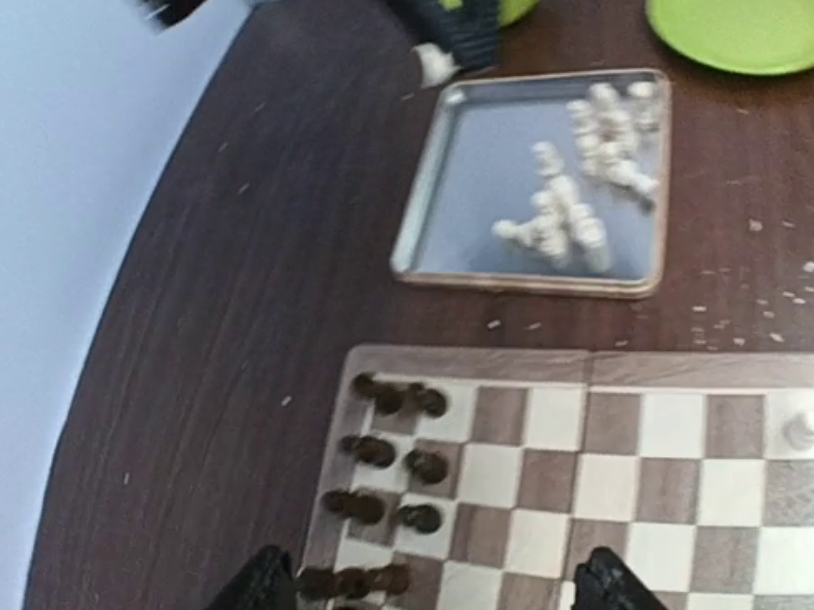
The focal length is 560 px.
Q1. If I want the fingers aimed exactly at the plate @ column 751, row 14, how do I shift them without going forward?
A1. 240 millimetres right and 136 millimetres up

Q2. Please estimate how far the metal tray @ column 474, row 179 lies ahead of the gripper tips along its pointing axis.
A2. approximately 319 millimetres

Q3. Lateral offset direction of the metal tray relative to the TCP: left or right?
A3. right

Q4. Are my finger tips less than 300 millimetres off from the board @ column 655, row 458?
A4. yes

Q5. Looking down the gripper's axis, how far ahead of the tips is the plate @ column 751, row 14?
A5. approximately 335 millimetres

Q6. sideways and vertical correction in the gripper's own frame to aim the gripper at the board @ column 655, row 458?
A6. 102 millimetres right and 81 millimetres down

